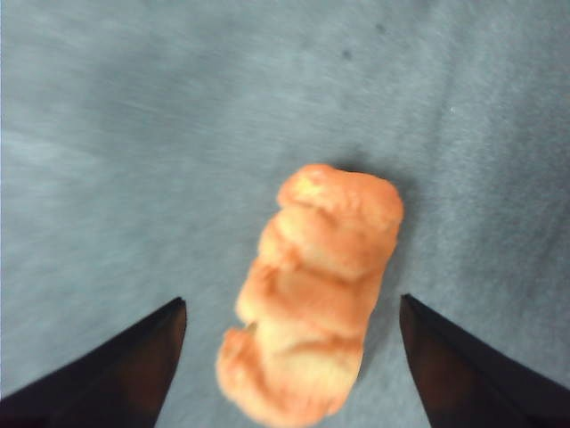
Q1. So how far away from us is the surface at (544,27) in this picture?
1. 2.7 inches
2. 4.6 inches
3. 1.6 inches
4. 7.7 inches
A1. 4

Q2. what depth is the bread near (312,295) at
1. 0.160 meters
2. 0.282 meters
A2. 1

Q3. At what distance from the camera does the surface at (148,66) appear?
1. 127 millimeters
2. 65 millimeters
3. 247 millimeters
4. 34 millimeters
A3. 3

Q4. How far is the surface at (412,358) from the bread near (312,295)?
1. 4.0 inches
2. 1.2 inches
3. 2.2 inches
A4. 3

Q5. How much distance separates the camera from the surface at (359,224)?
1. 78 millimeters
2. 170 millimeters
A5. 2

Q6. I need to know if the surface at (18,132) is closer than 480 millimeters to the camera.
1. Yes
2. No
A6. 1

